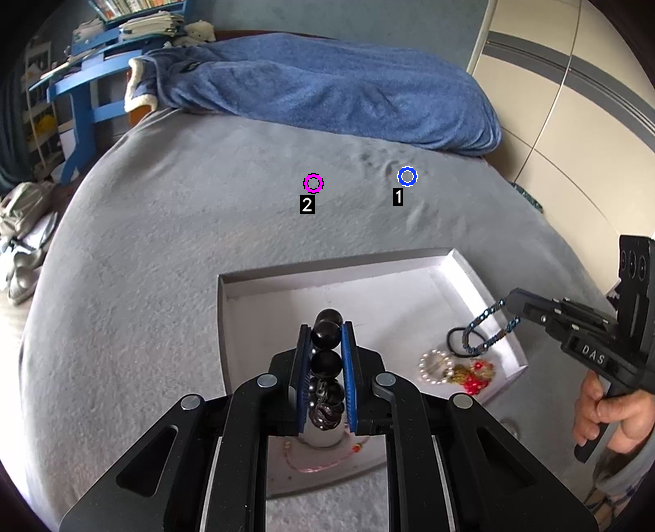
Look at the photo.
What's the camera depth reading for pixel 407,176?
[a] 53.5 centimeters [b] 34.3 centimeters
a
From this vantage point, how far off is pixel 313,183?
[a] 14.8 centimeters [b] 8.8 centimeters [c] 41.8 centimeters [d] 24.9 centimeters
c
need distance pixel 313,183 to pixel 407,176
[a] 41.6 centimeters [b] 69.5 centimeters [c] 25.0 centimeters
c
